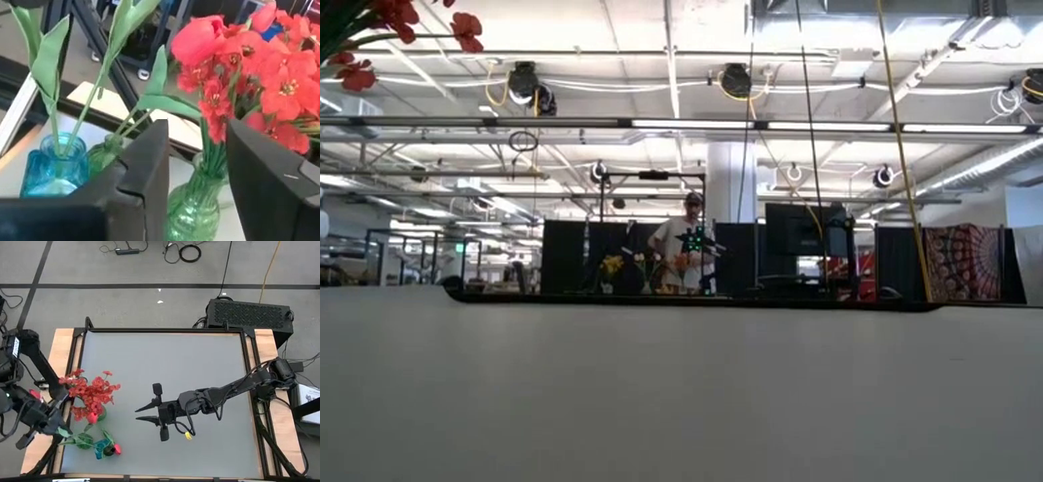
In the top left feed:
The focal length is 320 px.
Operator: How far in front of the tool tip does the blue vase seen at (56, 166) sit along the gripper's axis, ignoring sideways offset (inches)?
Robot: about 6.5in
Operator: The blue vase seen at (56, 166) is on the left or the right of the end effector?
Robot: left
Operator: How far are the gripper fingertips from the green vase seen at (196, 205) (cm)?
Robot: about 28.3cm
